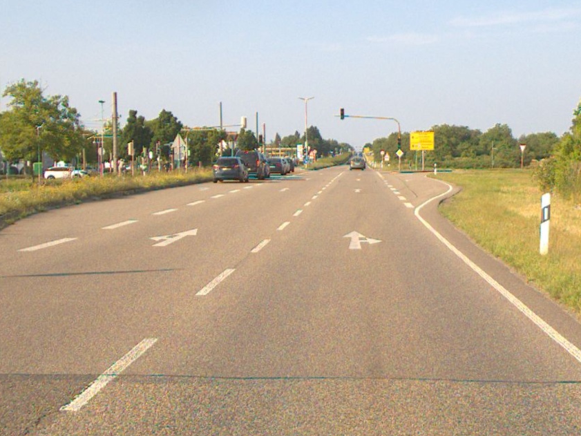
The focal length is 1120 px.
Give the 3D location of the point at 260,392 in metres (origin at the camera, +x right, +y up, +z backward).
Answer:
(-0.19, -1.07, -7.29)

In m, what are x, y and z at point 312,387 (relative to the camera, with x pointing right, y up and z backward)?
(0.15, -1.06, -7.35)

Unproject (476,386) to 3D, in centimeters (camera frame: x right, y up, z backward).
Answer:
(126, -109, -756)

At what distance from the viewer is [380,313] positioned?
11.1 m

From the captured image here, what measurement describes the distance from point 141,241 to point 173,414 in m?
13.6

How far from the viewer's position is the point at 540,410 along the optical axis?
683 cm

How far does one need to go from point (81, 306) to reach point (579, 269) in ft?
20.7

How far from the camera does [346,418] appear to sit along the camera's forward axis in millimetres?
6618

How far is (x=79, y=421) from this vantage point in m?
6.46

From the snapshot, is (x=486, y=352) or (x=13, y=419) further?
(x=486, y=352)

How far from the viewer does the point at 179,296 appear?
1228 centimetres

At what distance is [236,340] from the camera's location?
948cm

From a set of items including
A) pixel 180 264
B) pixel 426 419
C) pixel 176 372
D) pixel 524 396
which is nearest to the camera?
pixel 426 419

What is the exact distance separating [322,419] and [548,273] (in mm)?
7876

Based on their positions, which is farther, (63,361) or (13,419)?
(63,361)

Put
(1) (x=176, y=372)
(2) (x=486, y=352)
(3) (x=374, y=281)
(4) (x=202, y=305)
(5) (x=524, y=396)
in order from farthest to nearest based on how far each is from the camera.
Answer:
1. (3) (x=374, y=281)
2. (4) (x=202, y=305)
3. (2) (x=486, y=352)
4. (1) (x=176, y=372)
5. (5) (x=524, y=396)

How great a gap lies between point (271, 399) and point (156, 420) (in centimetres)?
88

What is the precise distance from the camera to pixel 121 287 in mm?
13202

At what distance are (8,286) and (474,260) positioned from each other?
704 centimetres

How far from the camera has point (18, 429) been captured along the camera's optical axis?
6.25 meters

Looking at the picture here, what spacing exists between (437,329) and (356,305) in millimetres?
1621

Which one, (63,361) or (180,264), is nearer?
(63,361)

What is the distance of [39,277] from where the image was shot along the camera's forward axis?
1412cm
